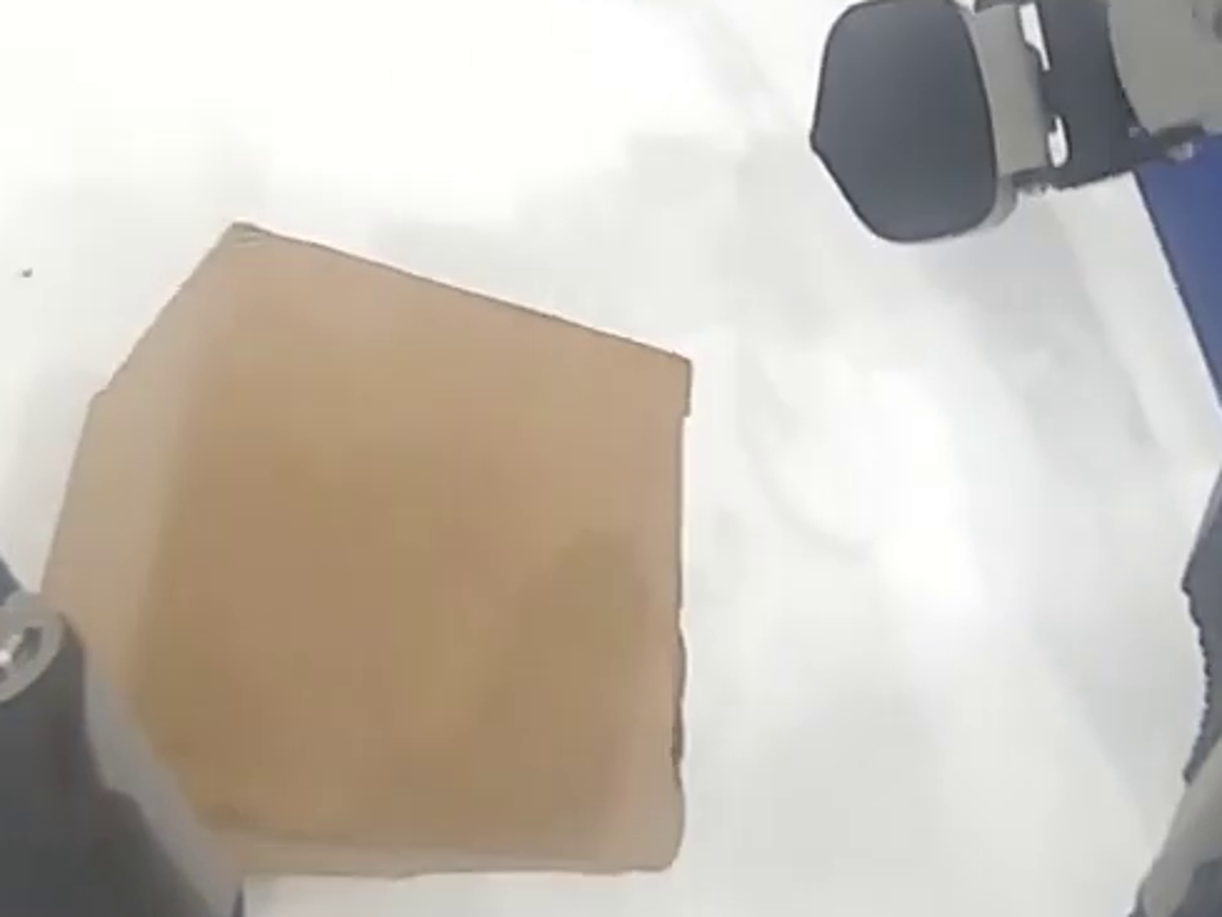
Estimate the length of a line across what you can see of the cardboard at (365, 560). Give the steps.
Real size ≈ 8.1 cm
Opposite edges: (360, 870), (371, 263)
Size in pixels = √((371 − 360)² + (870 − 263)²) = 607 px
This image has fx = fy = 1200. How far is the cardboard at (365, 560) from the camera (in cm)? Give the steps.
Distance = focal length × real size ÷ size in pixels = 1200 × 8.1 ÷ 607 = 16.0 cm
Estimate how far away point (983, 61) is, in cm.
27.2
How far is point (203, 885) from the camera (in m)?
0.074
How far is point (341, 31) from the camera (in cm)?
29.0
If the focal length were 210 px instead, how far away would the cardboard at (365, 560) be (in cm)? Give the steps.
Distance = focal length × real size ÷ size in pixels = 210 × 8.1 ÷ 607 = 2.8 cm
